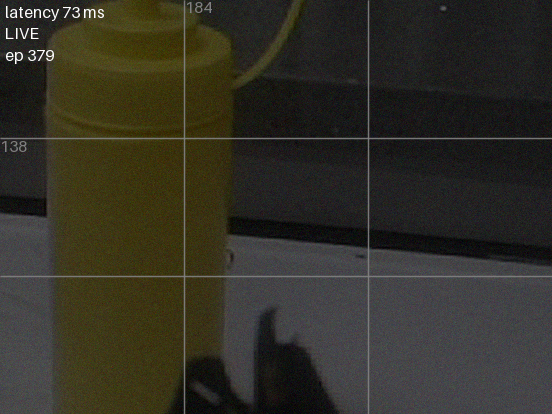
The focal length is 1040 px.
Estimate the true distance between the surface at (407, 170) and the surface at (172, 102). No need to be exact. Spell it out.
ten inches
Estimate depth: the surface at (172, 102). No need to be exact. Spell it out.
thirteen inches
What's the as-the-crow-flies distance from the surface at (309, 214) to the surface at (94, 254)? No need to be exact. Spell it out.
ten inches
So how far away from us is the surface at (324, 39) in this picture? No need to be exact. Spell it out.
twenty-four inches
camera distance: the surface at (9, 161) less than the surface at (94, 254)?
no
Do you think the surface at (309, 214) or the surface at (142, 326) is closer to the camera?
the surface at (142, 326)
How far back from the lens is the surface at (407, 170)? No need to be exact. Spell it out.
twenty-two inches
